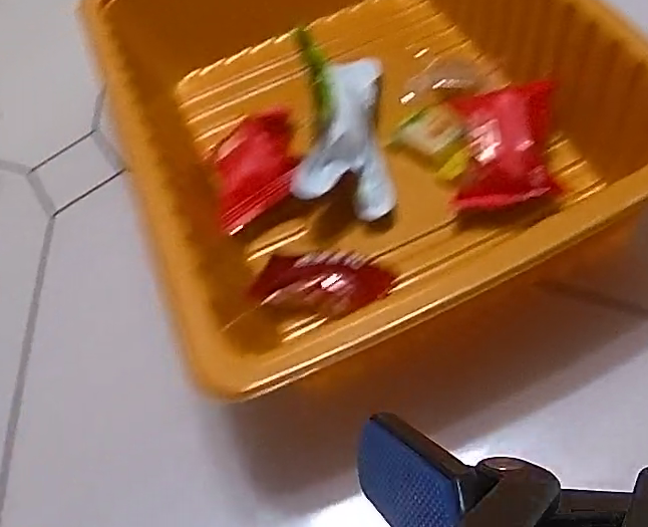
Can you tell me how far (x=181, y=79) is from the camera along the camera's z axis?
1.378 ft

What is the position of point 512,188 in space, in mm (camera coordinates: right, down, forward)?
(81, -31, 312)

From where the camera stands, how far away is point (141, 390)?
31.0cm

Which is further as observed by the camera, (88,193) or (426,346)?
(88,193)

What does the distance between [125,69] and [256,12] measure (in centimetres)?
10.7

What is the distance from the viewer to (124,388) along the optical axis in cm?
31.1

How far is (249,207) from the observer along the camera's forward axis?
333 mm

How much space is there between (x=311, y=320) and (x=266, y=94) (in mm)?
149

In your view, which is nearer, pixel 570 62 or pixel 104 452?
pixel 104 452

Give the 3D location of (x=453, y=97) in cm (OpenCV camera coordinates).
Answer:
(6.7, -8.1, 36.8)

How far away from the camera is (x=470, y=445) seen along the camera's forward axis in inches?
10.67

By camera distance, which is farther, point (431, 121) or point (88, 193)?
point (88, 193)

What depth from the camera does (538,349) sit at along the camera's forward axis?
0.29 meters

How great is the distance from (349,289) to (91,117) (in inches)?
8.58

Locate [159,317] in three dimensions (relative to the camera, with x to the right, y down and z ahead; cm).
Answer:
(-7.3, 2.4, 33.0)

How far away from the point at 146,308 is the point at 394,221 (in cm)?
11.9

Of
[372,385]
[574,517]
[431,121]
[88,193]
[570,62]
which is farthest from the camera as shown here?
[88,193]

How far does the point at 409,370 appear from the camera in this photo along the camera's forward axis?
0.29 meters

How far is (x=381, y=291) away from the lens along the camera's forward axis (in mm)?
307

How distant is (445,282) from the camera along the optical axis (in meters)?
0.23

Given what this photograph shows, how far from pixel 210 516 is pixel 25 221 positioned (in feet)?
0.67

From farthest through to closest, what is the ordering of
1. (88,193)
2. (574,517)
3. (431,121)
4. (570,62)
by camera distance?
(88,193) > (431,121) > (570,62) > (574,517)

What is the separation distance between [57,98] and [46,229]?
0.367 feet
